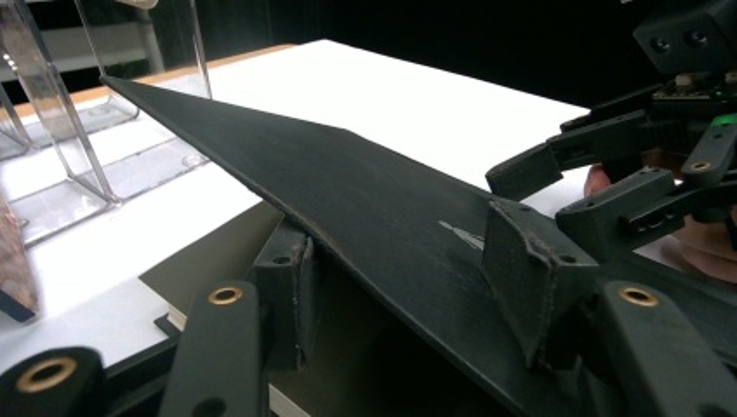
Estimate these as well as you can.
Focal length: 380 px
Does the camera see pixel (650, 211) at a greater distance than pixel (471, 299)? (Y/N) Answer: Y
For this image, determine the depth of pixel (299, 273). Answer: 7.9 cm
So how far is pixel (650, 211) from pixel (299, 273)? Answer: 17.5 cm
